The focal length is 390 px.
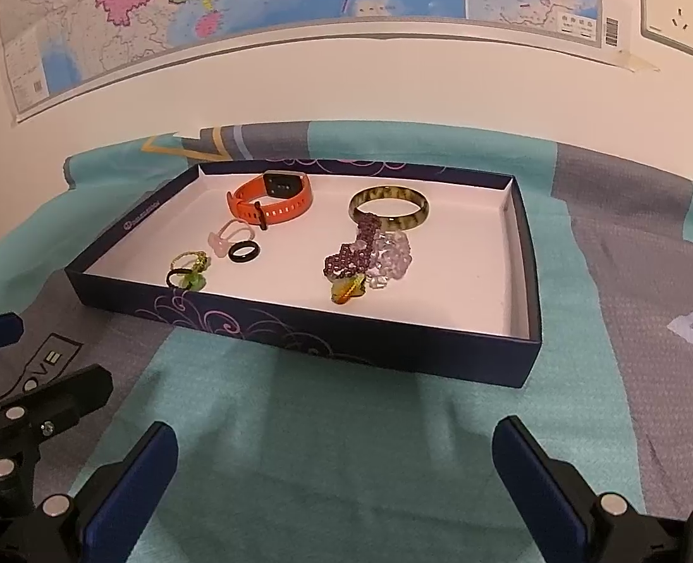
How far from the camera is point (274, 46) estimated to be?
1.186ft

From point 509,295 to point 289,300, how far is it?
132mm

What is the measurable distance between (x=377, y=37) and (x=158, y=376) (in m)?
0.355

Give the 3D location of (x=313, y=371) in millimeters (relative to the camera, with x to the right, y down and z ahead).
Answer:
(-16, 44, 185)

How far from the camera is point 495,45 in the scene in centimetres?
30.4

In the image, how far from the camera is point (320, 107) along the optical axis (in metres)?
0.392

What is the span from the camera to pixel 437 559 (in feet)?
0.359

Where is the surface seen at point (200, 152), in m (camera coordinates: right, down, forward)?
(-0.179, -0.163, 0.439)

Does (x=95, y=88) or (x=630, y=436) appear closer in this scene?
(x=630, y=436)

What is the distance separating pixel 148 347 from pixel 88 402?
0.087m

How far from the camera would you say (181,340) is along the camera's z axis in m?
0.209

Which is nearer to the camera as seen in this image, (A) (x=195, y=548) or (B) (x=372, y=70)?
(A) (x=195, y=548)

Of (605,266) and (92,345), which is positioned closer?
(92,345)

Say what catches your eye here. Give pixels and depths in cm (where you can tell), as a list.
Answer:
- dark blue tray [305, 332]: 18.4 cm
- black ring [245, 253]
- olive bangle [389, 209]
- orange watch [274, 199]

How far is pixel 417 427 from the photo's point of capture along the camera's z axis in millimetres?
156

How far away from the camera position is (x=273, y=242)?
0.917 ft

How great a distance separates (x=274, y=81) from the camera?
386 mm

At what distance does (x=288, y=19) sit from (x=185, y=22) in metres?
0.135
